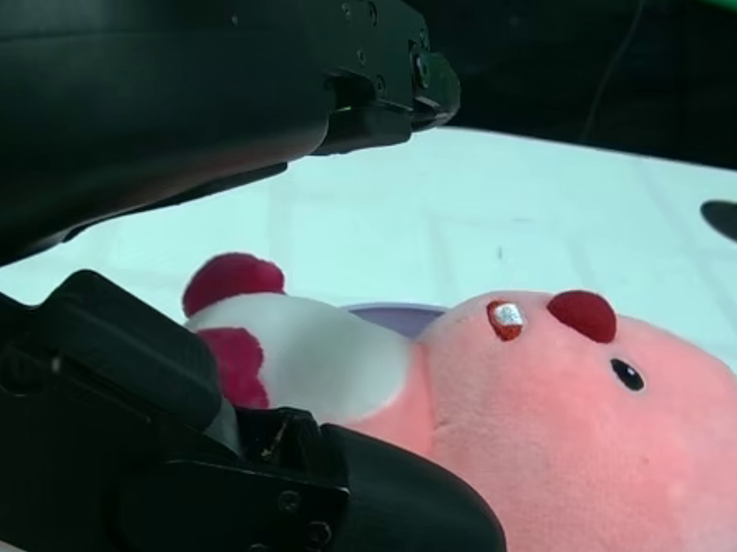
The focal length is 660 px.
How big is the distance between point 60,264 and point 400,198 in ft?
0.677

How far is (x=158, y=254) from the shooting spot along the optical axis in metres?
0.338

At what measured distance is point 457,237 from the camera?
402 millimetres

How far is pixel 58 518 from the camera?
0.088 metres

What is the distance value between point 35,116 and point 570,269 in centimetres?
37.1

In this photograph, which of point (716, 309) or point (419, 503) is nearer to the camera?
point (419, 503)

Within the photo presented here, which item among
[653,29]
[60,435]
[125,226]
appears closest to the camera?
[60,435]

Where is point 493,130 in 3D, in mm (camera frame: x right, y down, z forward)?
(143, -166, 772)

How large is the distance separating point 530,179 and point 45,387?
0.429 m

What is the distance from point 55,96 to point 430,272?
31.6 cm

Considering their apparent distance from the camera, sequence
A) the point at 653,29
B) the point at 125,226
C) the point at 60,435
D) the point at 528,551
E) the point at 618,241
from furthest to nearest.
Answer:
the point at 653,29 > the point at 618,241 > the point at 125,226 > the point at 528,551 > the point at 60,435

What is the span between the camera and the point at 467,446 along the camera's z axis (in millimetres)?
152

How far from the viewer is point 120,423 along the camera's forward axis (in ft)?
0.283

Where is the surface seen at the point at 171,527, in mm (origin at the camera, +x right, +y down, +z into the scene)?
(-29, 37, 93)

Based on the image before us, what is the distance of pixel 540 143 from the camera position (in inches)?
20.58

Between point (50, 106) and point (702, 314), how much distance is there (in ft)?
1.313

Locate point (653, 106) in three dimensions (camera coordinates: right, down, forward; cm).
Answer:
(31.8, -18.9, 76.1)

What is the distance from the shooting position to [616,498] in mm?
148

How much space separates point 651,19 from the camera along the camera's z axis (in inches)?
28.12

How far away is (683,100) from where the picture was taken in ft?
2.482

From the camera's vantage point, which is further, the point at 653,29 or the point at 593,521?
the point at 653,29

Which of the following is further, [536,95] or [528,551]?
[536,95]

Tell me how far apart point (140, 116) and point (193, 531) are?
6.0 cm
